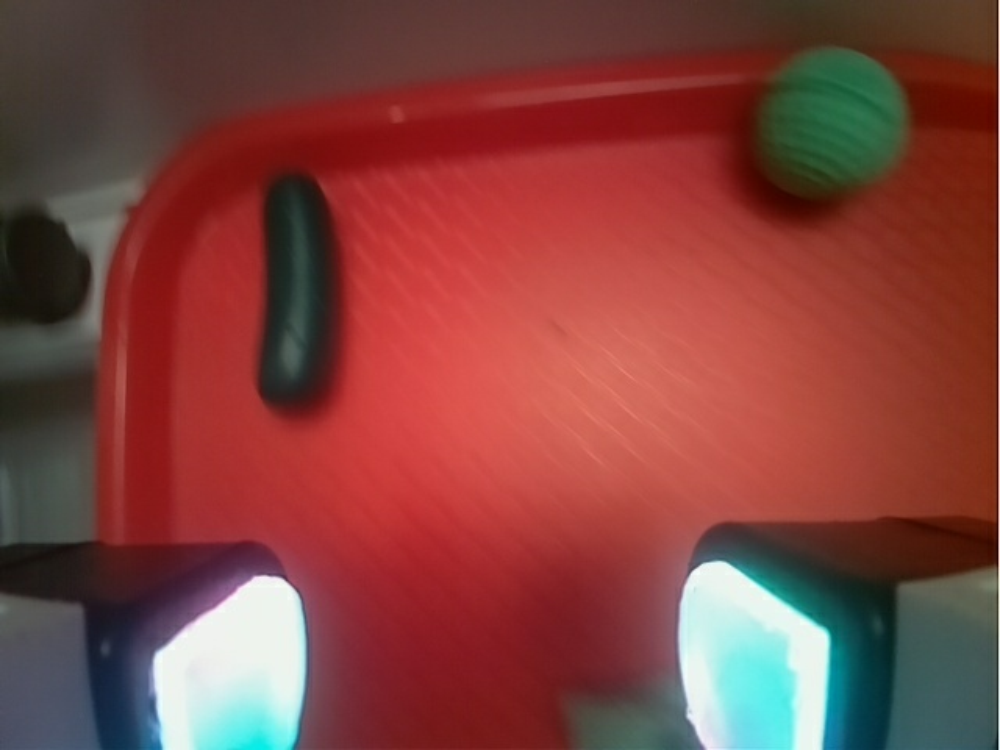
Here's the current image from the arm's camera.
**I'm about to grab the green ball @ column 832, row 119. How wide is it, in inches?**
1.6

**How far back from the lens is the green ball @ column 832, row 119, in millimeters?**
129

